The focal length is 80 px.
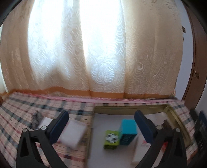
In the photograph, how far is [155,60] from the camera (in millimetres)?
247

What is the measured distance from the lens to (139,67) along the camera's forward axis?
10.80 inches

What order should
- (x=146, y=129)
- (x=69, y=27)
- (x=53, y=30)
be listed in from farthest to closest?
1. (x=53, y=30)
2. (x=69, y=27)
3. (x=146, y=129)

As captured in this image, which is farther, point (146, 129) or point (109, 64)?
point (109, 64)

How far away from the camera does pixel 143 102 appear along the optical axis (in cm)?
31.8

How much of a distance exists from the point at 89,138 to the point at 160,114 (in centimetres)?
27.2

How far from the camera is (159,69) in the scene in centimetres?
26.4

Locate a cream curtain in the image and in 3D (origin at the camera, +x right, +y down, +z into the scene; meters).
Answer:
(103, 51), at (0.007, -0.120, 0.241)

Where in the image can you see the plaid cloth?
[25,110]

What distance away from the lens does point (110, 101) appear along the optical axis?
32.4 cm

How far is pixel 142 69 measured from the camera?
275mm

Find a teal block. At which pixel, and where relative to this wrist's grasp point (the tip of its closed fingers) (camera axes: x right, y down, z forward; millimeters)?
(128, 130), offset (54, 49, 4)

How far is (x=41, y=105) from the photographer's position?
0.270 metres

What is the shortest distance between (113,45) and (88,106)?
0.234 metres

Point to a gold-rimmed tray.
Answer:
(172,114)

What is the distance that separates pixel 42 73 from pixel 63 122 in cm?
32.6

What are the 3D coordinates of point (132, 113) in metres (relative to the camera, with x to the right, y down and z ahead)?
(0.105, 0.083, 0.243)

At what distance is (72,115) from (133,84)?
10.48 inches

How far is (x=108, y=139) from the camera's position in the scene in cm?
14.7

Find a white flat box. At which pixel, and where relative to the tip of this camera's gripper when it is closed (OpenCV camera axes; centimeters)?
[72,134], offset (-7.1, 8.1, 3.5)

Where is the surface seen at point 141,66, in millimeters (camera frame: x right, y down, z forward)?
(154, -85, 270)

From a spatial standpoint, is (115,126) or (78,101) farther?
(78,101)
